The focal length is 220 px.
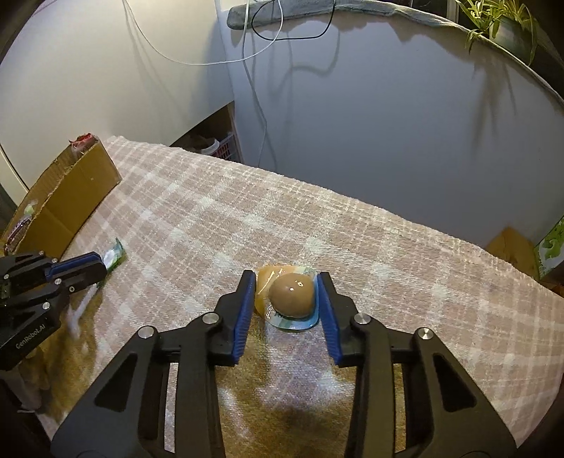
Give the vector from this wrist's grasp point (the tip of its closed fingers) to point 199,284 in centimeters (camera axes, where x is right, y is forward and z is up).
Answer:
(-5.7, 0.5, -0.5)

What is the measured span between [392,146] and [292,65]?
331 millimetres

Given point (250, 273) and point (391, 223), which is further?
point (391, 223)

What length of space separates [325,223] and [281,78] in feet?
1.701

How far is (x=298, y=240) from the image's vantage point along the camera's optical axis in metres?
0.149

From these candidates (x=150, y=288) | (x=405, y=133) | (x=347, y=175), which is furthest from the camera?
(x=347, y=175)

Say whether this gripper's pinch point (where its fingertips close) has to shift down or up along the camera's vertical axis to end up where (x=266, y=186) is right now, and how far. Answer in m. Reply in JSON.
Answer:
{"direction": "up", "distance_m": 0.067}

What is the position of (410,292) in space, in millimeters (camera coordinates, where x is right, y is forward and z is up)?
(83, 118, -45)

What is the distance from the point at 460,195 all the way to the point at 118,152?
77.6 cm

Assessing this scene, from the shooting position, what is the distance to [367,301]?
119 mm

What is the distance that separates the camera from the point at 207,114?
563mm

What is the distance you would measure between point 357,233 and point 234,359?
0.116 metres

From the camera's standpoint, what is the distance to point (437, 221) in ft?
1.806

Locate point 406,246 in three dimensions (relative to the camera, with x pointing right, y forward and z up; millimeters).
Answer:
(89, 138, -17)

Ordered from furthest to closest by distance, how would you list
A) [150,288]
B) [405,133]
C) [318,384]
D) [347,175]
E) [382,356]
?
[347,175] > [405,133] > [150,288] > [318,384] > [382,356]

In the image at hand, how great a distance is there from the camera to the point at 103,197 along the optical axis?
199 millimetres

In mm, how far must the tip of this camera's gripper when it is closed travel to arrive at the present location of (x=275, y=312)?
20

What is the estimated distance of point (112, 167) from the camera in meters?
0.199

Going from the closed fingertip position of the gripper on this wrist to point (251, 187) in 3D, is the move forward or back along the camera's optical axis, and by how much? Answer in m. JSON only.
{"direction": "forward", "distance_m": 0.053}

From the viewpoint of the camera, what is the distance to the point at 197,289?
13.2 centimetres

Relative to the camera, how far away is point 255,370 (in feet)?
0.330

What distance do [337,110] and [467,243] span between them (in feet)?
1.551

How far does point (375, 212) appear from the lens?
0.518ft

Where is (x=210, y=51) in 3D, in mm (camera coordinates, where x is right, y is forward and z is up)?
(-202, 446, 479)

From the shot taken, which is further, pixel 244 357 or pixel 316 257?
pixel 316 257

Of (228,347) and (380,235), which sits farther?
(380,235)

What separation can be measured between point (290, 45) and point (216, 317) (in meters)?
0.577
